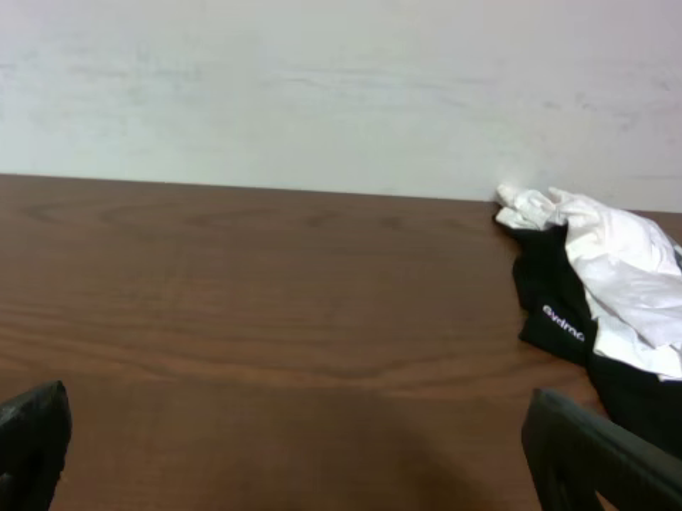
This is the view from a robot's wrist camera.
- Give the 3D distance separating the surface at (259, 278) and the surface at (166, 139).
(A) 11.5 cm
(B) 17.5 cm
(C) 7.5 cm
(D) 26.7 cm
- (D) 26.7 cm
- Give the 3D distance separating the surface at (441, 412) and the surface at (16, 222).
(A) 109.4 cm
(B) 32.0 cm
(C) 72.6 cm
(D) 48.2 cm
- (D) 48.2 cm
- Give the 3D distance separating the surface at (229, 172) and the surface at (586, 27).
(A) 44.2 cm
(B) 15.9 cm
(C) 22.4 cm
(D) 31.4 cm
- (A) 44.2 cm
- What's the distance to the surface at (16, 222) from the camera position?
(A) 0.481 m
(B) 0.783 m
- (A) 0.481 m
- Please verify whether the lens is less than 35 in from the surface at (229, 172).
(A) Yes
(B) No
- (A) Yes
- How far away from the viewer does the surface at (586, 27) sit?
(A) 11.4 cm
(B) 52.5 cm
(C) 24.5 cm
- (B) 52.5 cm
